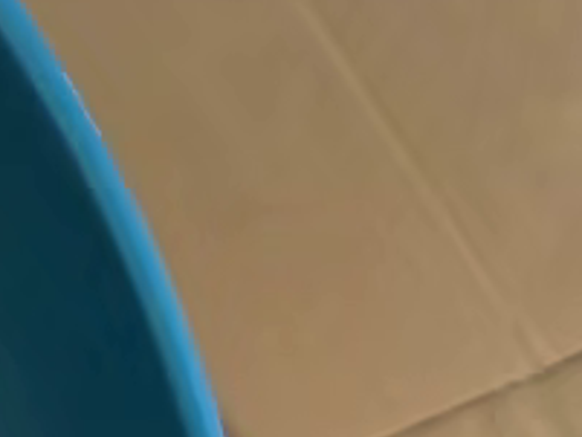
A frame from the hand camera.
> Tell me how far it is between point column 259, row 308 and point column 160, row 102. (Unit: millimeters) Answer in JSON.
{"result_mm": 113}
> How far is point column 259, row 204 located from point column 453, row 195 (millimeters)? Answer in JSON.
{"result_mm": 95}
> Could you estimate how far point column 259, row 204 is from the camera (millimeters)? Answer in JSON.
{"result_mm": 461}
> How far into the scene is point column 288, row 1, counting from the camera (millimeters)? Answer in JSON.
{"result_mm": 421}
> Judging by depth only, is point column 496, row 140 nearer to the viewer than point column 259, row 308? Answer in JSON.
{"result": true}
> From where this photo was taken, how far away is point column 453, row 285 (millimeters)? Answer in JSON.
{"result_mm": 438}
